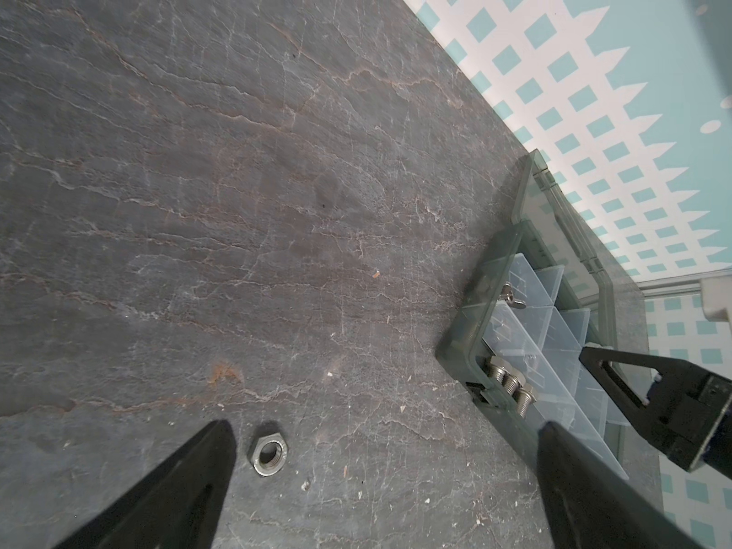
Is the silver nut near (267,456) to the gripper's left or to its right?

left

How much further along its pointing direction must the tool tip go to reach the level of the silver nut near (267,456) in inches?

2.6 inches

